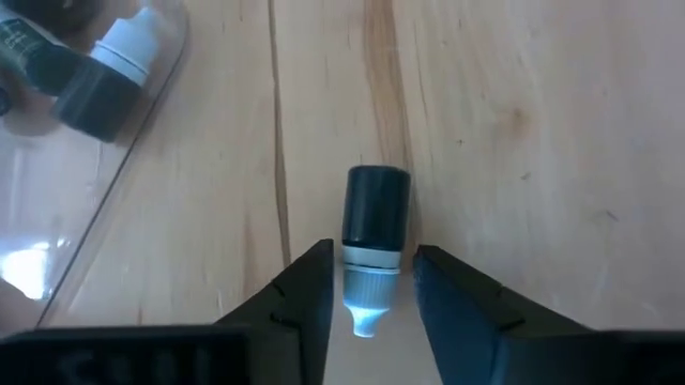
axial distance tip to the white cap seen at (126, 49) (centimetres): 2.6
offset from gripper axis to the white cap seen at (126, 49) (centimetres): 8.2 to the left and 6.2 up
